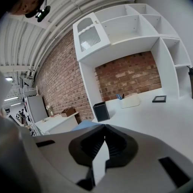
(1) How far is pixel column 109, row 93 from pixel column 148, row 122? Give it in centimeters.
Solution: The distance is about 53.1 centimetres.
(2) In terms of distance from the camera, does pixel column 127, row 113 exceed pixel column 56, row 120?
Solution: No.
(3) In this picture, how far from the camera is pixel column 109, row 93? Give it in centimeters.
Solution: 68.5 centimetres, roughly.
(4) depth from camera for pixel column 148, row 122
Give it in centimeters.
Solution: 18.7 centimetres or so.
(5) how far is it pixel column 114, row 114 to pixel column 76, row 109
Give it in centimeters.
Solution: Straight line: 77.3 centimetres.
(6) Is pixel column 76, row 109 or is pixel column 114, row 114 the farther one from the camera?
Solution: That would be pixel column 76, row 109.
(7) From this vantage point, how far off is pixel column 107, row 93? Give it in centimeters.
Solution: It's roughly 69.8 centimetres from the lens.
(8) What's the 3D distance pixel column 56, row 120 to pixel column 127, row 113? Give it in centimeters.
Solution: That's roughly 113.9 centimetres.
